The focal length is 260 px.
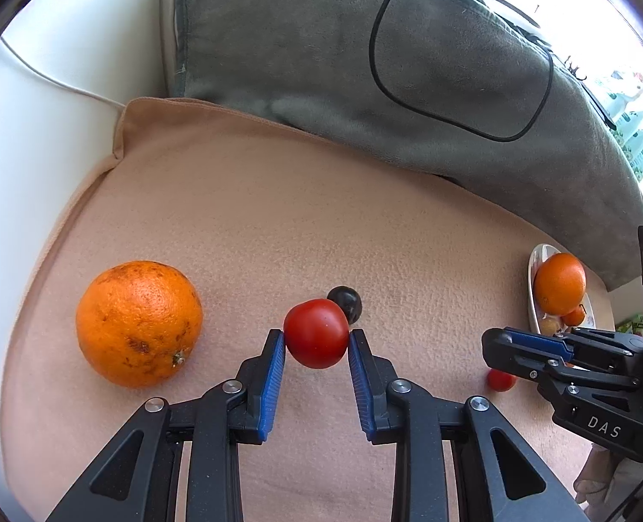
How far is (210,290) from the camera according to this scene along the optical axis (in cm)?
15.8

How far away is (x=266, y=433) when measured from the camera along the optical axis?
6.6 centimetres

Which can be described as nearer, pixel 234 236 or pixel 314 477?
pixel 314 477

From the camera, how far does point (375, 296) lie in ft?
0.599

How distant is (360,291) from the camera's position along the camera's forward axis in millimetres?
182

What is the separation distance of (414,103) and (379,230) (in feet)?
0.387

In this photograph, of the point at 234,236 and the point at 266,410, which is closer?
the point at 266,410

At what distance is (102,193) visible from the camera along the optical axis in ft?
0.549

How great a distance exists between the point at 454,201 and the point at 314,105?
172 mm

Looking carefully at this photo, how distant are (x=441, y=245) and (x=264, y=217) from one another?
154 millimetres

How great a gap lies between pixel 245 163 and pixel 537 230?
363 mm

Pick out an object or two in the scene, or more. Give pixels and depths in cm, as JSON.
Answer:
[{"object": "tan cloth", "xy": [279, 225], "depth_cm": 19.1}, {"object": "red tomato", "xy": [316, 327], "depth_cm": 11.1}, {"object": "small red fruit", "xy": [501, 379], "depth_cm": 15.3}, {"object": "grey cushion", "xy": [407, 71], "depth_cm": 16.1}, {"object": "dark plum", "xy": [348, 303], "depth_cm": 15.7}, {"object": "big speckled orange", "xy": [138, 323], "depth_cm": 8.7}]

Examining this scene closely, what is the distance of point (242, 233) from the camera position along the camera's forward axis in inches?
7.15

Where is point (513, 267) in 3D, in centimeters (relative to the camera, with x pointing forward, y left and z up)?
(23.2, -21.1, -0.5)

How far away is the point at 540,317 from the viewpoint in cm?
19.9

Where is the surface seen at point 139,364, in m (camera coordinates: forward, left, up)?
(0.088, 0.080, -0.045)

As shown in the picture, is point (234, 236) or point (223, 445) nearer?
point (223, 445)

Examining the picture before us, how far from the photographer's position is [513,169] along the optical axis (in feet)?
0.627
